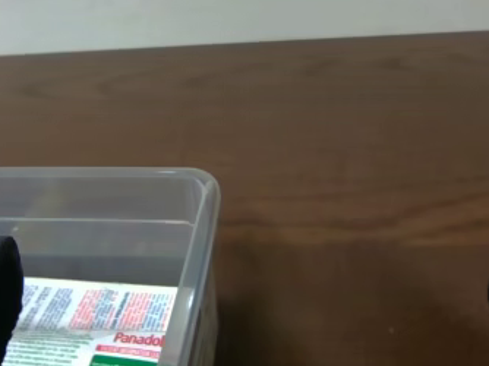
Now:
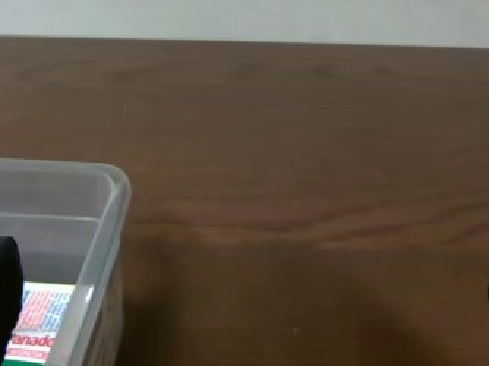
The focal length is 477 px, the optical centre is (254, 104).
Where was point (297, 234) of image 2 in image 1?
[384, 232]
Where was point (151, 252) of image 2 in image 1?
[237, 253]
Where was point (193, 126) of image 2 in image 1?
[268, 127]
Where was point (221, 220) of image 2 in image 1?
[304, 219]
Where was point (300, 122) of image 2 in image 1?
[376, 117]
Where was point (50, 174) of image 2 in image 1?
[141, 180]
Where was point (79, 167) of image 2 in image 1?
[168, 172]
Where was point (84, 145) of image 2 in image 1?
[164, 151]
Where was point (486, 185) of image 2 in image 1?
out of view
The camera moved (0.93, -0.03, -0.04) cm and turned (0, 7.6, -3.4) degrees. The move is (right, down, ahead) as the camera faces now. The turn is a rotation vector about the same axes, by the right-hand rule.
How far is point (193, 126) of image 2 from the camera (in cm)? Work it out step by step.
Match in image 1: (268, 127)
Lens distortion: small
Corrected for the turn = (268, 127) rotated by (0, -7.6, 3.4) degrees = (203, 126)
Parallax in x = 203 − 193 = 10 px
Pixels from centre = 203 − 254 = -51 px
Depth = (focal length × move right − pixels from centre × move ahead) ÷ parallax = (477 × 0.93 − (-51) × (-0.04)) ÷ 10 = (443.61 − 2.04) ÷ 10 = 441.57 ÷ 10 = 44.2 cm
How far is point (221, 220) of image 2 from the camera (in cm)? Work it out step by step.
Match in image 1: (304, 219)
Lens distortion: small
Corrected for the turn = (304, 219) rotated by (0, -7.6, 3.4) degrees = (234, 219)
Parallax in x = 234 − 221 = 13 px
Pixels from centre = 234 − 254 = -20 px
Depth = (focal length × move right − pixels from centre × move ahead) ÷ parallax = (477 × 0.93 − (-20) × (-0.04)) ÷ 13 = (443.61 − 0.8) ÷ 13 = 442.81 ÷ 13 = 34.1 cm
